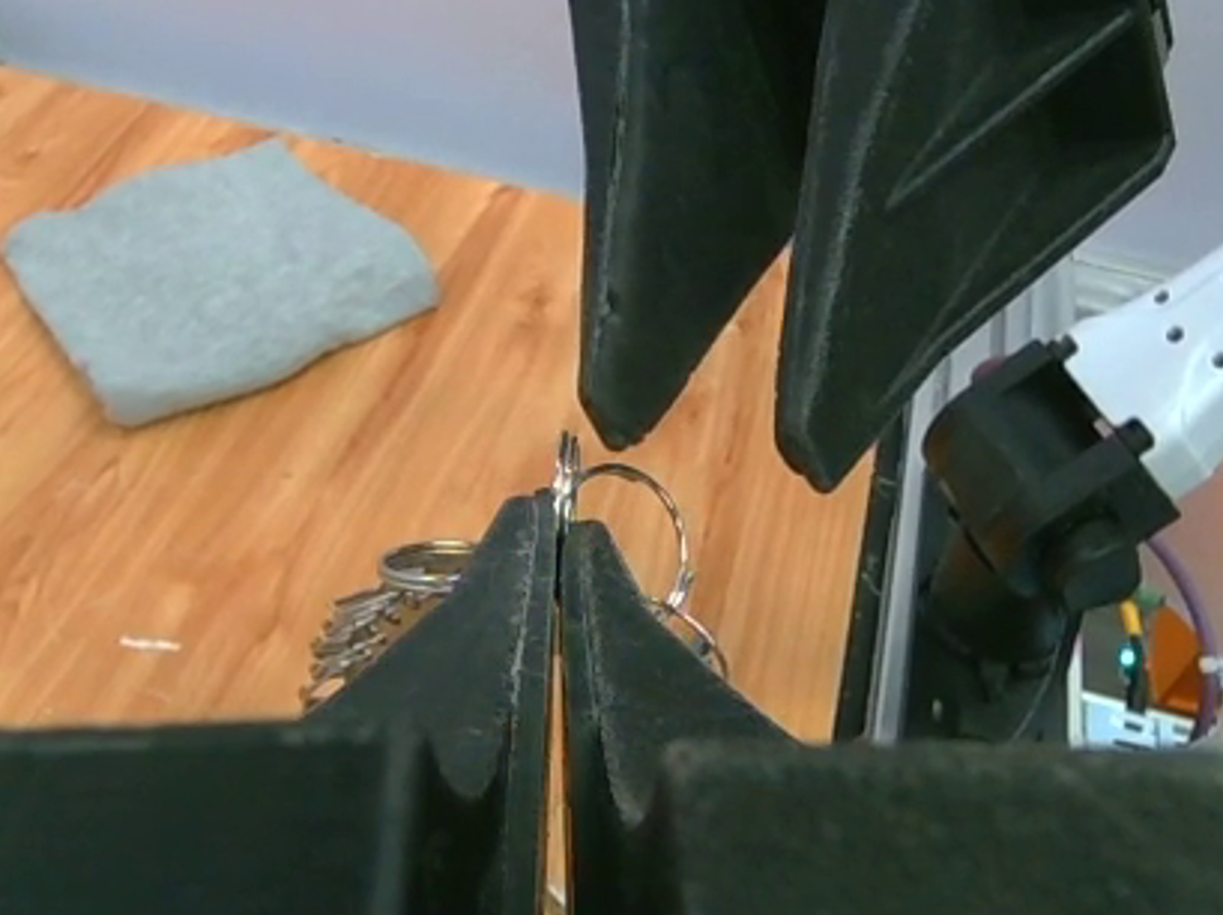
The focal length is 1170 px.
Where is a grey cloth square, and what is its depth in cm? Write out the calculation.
Position in the image: (207, 276)
Edge pixels: (56, 338), (376, 212)
Apparent span = √((376 - 56)² + (338 - 212)²) = 344 px
Physical span ≈ 19.0 cm
Depth = focal length · physical span / apparent span = 1170 · 19.0 / 344 = 64.6 cm
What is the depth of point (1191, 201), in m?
0.711
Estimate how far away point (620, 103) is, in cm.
17.4
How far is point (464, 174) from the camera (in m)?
0.763
